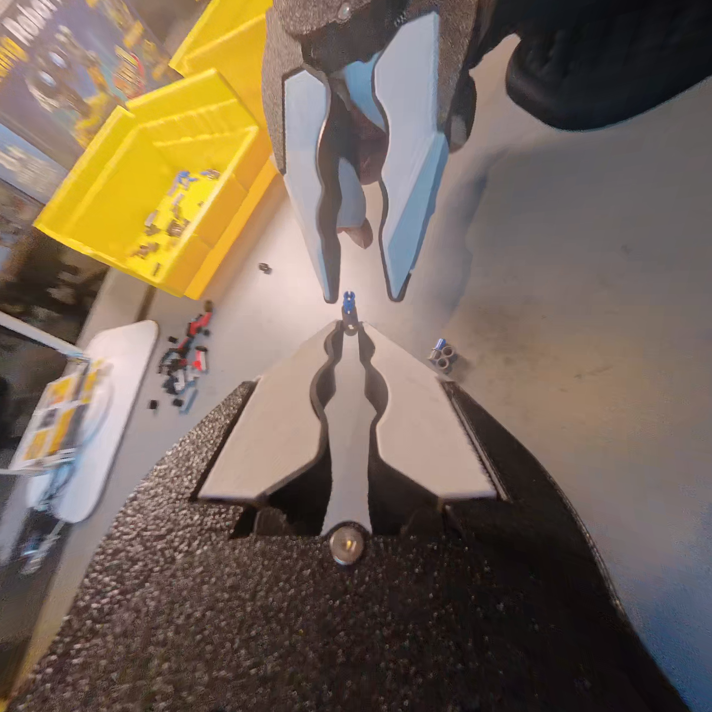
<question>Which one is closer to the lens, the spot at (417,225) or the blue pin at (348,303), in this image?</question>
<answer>The spot at (417,225).</answer>
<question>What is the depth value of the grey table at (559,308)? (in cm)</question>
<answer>16.8 cm.</answer>
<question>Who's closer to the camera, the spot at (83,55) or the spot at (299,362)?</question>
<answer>The spot at (299,362).</answer>
